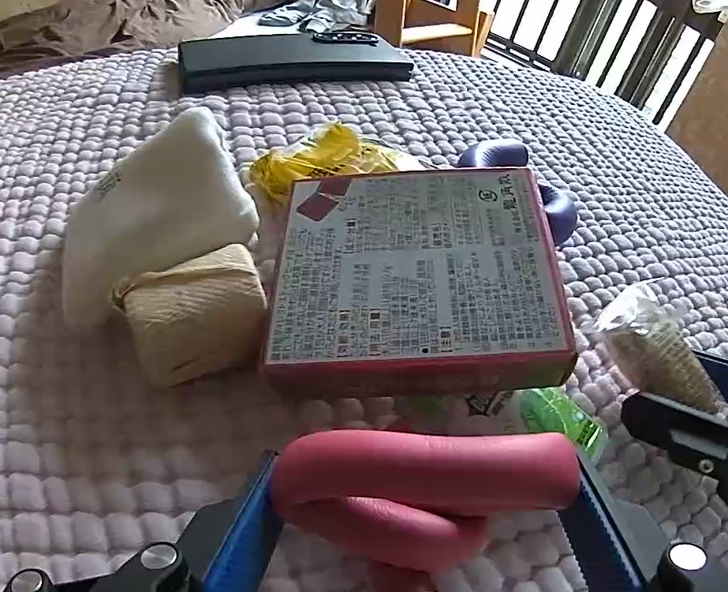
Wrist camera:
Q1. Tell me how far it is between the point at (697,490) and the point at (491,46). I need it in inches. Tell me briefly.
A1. It's about 87.1 inches.

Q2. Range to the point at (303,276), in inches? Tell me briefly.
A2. 5.8 inches, roughly.

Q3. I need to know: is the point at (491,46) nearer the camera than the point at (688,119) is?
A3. No

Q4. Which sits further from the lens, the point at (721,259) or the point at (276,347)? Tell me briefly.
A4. My answer is the point at (721,259).

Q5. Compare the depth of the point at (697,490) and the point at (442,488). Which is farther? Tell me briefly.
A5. The point at (697,490) sits farther back.

